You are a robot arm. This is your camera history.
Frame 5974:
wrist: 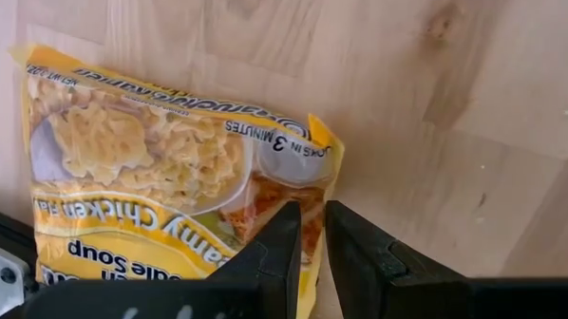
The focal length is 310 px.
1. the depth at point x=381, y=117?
11.3cm.
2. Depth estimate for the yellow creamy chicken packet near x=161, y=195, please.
11.3cm.
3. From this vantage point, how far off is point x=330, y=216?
9.4cm.
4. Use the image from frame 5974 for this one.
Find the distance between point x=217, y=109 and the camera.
11.1cm.
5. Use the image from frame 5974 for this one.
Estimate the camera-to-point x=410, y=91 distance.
10.8cm.
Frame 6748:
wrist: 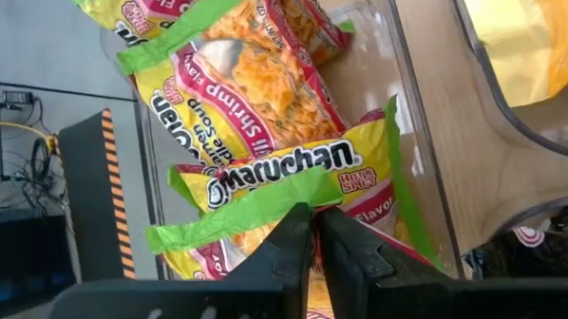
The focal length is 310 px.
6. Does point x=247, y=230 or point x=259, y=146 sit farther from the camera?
Point x=259, y=146.
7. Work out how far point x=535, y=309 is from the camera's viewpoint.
3.4cm.
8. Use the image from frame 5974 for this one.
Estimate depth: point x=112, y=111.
11.1cm.
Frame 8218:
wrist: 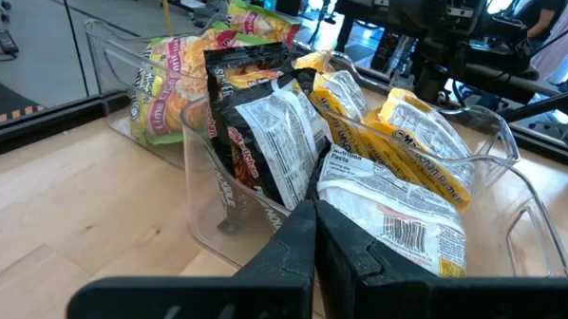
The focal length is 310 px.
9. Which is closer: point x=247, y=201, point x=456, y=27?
Point x=247, y=201.
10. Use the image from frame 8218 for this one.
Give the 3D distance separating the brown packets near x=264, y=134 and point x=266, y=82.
5.1cm.
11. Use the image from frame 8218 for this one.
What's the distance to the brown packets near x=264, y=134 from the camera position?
22.2cm.
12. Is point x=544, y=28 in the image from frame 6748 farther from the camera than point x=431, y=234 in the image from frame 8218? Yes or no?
No.
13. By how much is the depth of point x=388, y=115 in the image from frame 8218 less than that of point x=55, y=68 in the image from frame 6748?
165.5cm.
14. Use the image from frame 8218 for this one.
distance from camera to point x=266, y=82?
24.8cm.
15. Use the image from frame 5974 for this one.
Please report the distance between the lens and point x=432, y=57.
10.4cm.
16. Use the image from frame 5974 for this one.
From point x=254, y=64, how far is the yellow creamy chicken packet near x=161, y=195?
6.1cm.
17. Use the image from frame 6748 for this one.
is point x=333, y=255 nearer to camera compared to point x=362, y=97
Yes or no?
Yes.
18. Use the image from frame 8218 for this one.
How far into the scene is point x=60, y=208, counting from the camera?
24.0cm.
